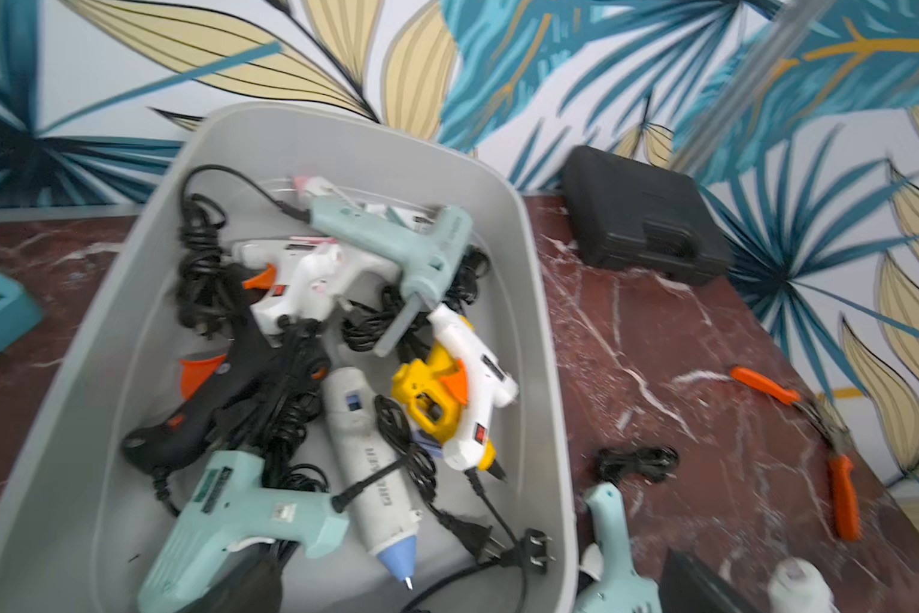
Is it false that the storage box at (81, 527) sits right of the photo's centre?
a) no
b) yes
b
Which side of the image, left or right, is nearer to the storage box at (81, 527)?
a) left
b) right
a
